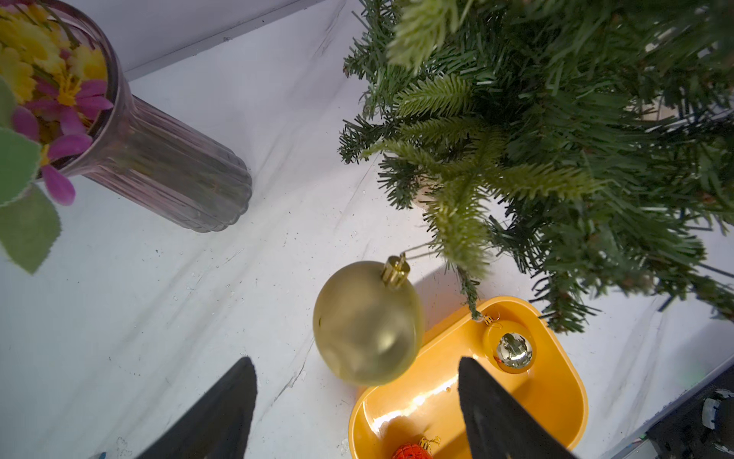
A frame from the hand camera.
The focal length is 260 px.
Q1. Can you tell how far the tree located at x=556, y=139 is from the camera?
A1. ~12.8 cm

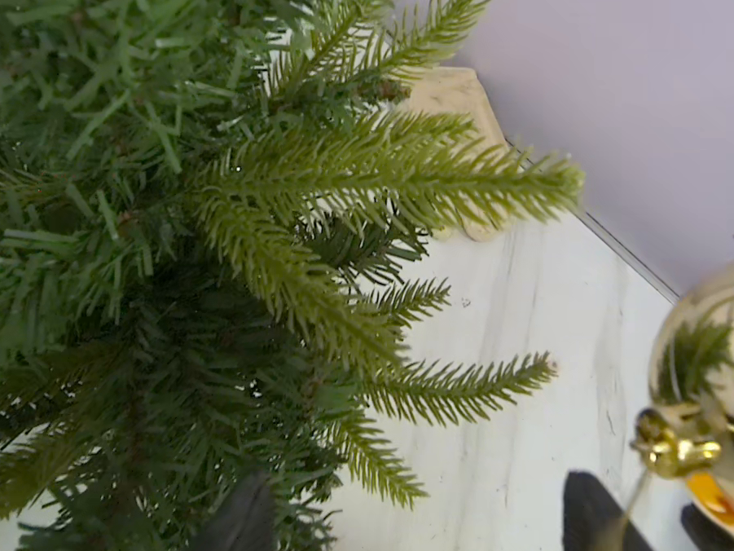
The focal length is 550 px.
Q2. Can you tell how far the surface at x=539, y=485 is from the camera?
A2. ~47.8 cm

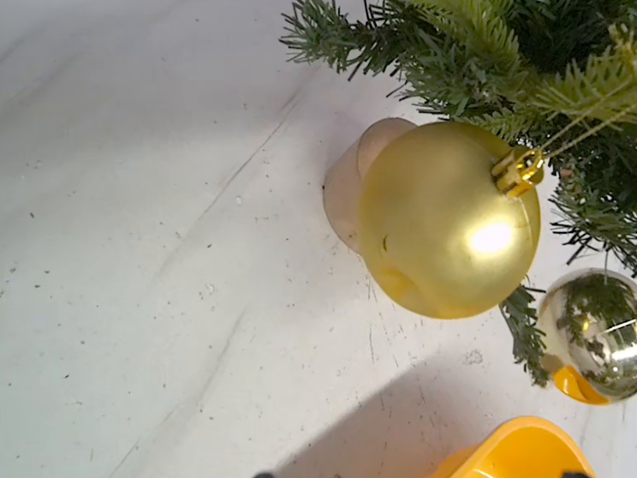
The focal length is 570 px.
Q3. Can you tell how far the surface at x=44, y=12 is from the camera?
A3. ~35.5 cm

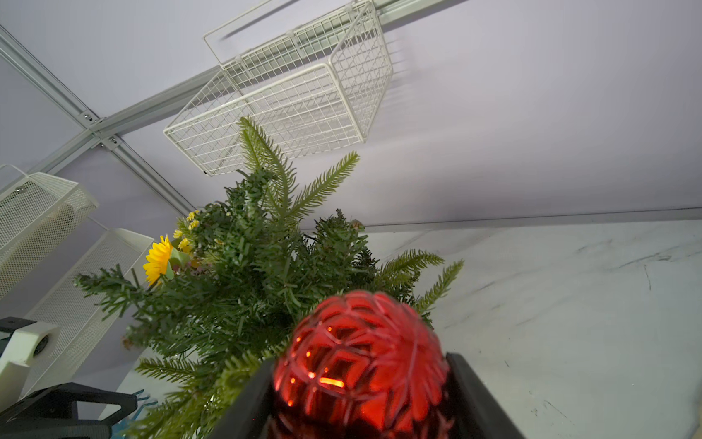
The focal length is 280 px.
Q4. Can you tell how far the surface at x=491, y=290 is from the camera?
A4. ~45.0 cm

